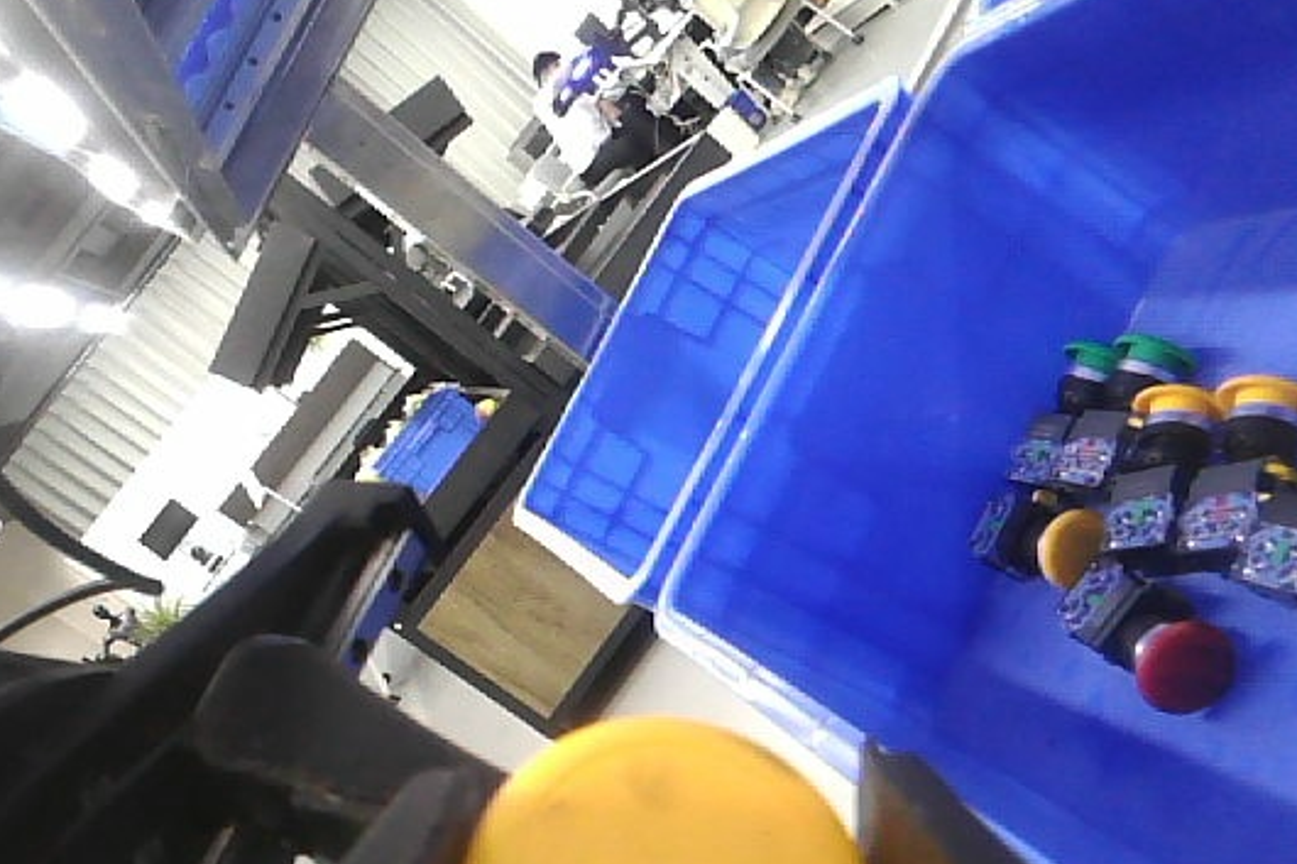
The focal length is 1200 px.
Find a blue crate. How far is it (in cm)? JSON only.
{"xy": [747, 238], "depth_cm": 104.8}
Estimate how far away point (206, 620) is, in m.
0.17
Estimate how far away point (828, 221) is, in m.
0.63
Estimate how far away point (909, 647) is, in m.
0.63
